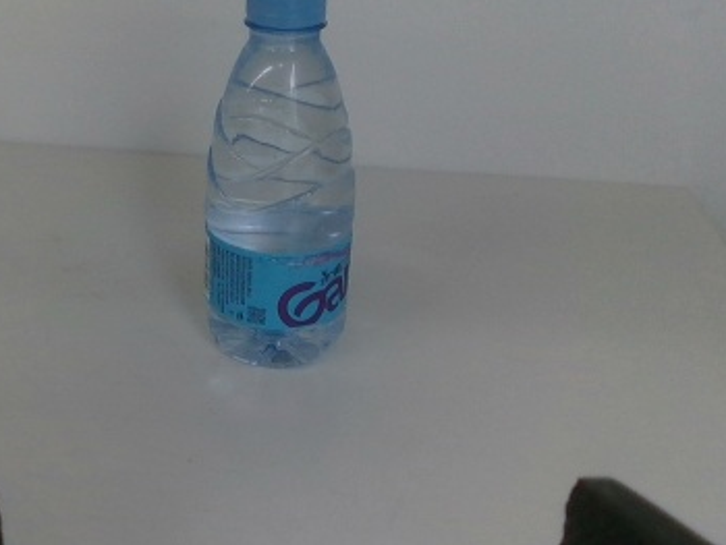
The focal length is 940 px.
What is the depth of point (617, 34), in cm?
57.6
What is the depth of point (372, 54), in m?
0.601
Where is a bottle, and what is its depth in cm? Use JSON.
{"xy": [281, 204], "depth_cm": 38.3}
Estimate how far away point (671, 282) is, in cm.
50.5
